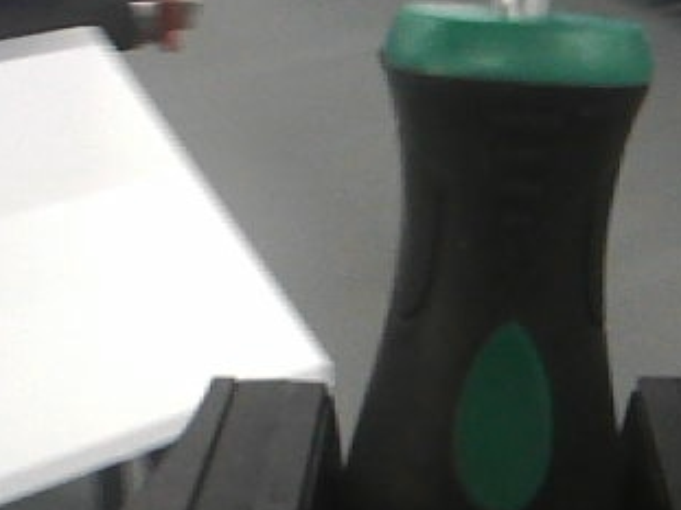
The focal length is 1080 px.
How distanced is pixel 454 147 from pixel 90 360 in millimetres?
728

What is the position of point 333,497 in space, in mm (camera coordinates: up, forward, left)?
(-23, 109, 0)

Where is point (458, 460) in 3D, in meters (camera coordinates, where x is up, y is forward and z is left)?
(-0.019, 0.102, -0.011)

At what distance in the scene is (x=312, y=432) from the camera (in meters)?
0.106

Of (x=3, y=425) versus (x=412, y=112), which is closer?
(x=412, y=112)

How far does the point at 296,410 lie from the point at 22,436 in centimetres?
66.8

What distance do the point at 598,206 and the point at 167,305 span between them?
759 millimetres

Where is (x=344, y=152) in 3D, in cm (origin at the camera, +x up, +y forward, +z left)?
(23.4, 246.1, -0.8)

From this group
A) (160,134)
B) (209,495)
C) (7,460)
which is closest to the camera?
(209,495)

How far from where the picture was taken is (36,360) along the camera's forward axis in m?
0.802

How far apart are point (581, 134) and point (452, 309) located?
0.020m

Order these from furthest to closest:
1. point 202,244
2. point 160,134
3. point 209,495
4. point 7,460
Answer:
point 160,134 > point 202,244 > point 7,460 > point 209,495

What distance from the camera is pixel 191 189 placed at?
0.976 meters

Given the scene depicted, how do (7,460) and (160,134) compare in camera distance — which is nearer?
(7,460)

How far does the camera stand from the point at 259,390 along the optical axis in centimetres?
11.3

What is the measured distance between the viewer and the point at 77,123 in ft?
3.563

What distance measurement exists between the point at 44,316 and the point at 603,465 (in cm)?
77.9

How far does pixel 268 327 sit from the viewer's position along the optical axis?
0.816 m

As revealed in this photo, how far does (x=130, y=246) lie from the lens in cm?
91.3

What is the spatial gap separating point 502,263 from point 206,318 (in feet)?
2.428

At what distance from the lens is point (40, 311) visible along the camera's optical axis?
847 mm

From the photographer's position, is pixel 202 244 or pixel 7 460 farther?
pixel 202 244

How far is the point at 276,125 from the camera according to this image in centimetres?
256.8
